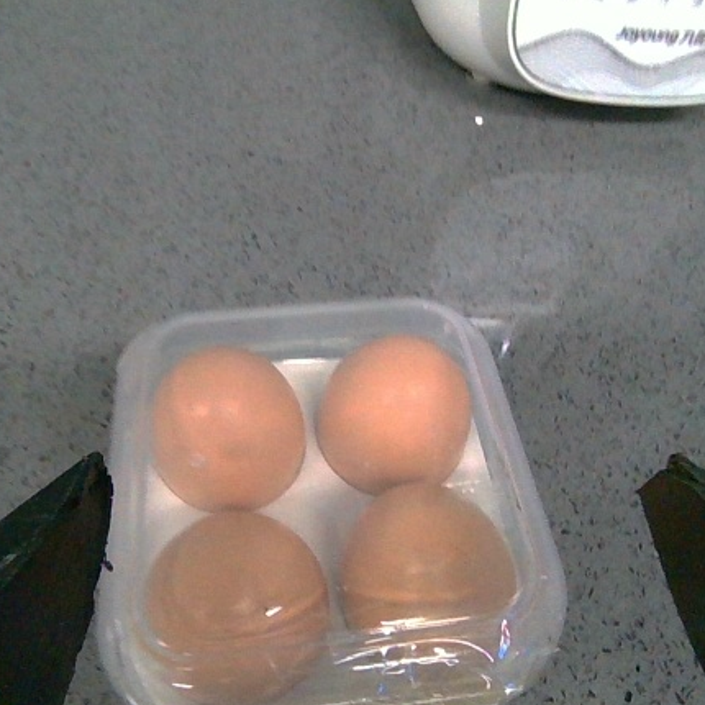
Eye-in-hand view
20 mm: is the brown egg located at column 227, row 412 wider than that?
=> yes
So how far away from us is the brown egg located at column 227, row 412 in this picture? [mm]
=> approximately 156 mm
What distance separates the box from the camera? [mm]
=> approximately 142 mm
